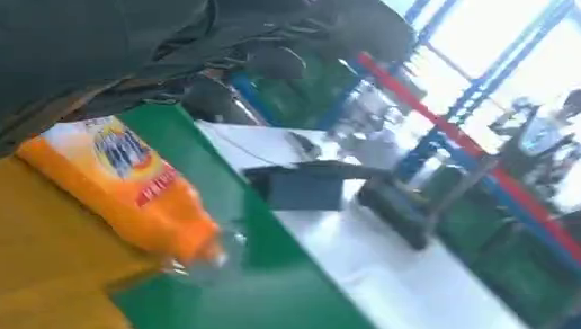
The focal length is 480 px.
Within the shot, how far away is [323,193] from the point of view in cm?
76.0

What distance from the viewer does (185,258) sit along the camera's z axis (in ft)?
1.43

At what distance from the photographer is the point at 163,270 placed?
1.428 ft

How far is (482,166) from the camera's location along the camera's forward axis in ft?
6.17

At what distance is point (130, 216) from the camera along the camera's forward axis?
417mm
